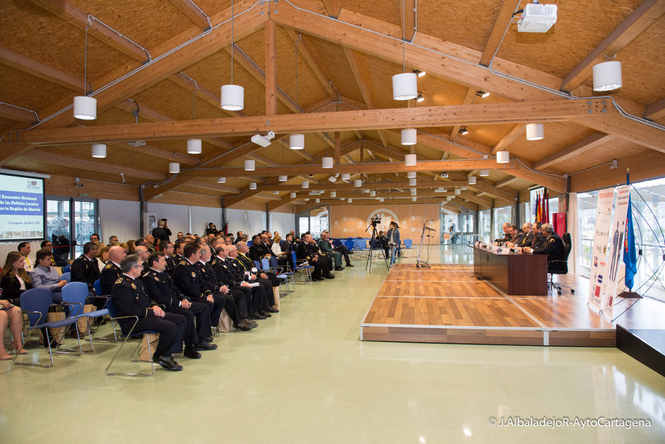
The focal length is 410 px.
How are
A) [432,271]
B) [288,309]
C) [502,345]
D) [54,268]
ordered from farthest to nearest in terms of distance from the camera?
[432,271] > [288,309] > [54,268] > [502,345]

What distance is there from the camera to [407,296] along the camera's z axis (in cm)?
680

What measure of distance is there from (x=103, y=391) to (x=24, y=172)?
7.64 metres

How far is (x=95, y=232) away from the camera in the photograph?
1126cm

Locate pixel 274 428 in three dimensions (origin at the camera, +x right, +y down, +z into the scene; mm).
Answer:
(-398, 1415, 2840)

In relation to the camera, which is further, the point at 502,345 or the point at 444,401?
the point at 502,345

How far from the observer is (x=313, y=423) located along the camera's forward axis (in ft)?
9.54

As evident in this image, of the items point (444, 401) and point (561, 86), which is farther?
point (561, 86)

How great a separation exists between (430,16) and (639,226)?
16.7 ft

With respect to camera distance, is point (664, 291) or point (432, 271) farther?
point (432, 271)

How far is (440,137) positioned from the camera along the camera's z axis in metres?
11.3

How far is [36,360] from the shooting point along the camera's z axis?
172 inches

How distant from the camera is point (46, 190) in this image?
9711 mm

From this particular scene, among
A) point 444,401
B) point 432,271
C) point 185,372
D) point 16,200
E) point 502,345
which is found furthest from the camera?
point 432,271

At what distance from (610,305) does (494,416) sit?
2981 mm

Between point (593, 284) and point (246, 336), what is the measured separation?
15.7ft

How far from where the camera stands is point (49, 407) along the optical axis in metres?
3.20

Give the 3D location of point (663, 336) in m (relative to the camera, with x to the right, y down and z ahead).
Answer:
(3.34, 1.16, 4.18)

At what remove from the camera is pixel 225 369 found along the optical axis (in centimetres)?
401

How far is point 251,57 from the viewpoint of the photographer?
8039 millimetres

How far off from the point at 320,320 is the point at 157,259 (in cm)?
254

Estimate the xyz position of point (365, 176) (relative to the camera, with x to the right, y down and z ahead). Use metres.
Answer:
(1.76, -2.42, 22.05)

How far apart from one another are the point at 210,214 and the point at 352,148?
6544 mm
